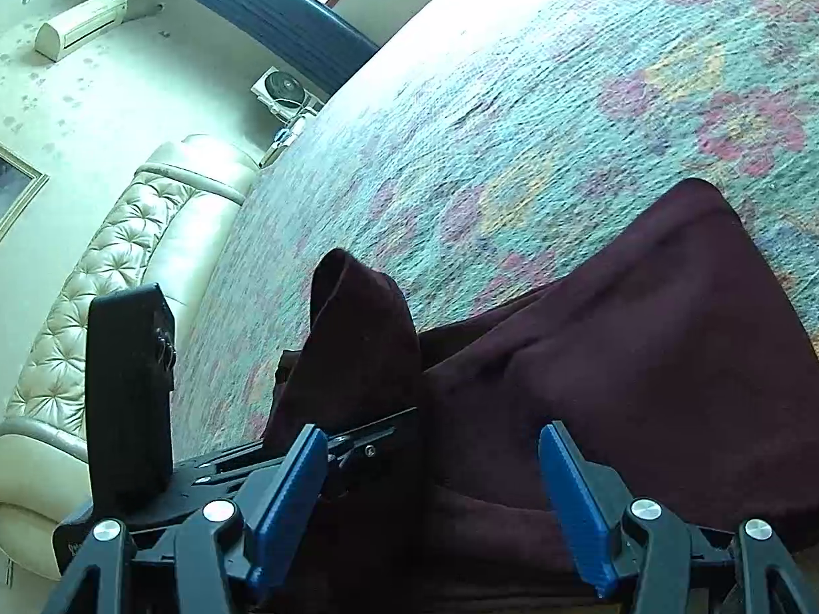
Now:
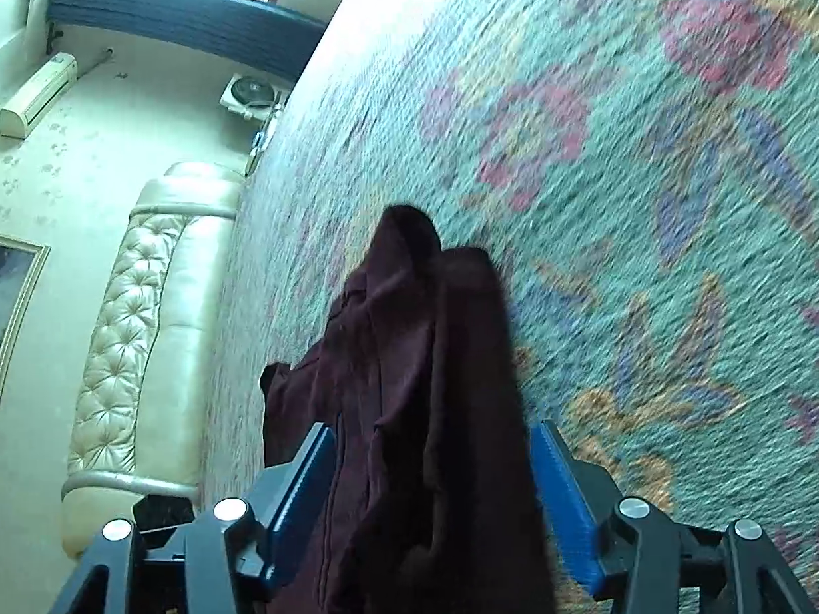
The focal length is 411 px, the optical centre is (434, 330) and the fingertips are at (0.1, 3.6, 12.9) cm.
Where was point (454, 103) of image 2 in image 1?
[649, 95]
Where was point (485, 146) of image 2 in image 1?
[702, 129]
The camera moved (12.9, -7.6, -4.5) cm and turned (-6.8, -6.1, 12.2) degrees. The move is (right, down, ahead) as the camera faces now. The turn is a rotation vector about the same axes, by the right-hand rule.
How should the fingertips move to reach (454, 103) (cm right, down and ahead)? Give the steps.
In image 1: (649, 95)
Lens distortion: too large to triangulate
Estimated depth ≈ 26.1 cm
Right of the camera ≈ 1.4 cm
Down from the camera ≈ -16.2 cm
From the fingertips = (right, down, depth) - fingertips = (1.4, -16.2, 26.1) - (0.1, 3.6, 12.9) = (1.3, -19.8, 13.2) cm
Is that point where the fingertips would close? no
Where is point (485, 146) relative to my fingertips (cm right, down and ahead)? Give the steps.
In image 1: (702, 129)
Lens distortion: too large to triangulate
Estimated depth ≈ 21.9 cm
Right of the camera ≈ 2.9 cm
Down from the camera ≈ -10.6 cm
From the fingertips = (right, down, depth) - fingertips = (2.9, -10.6, 21.9) - (0.1, 3.6, 12.9) = (2.8, -14.2, 9.0) cm
Is that point where the fingertips would close? no
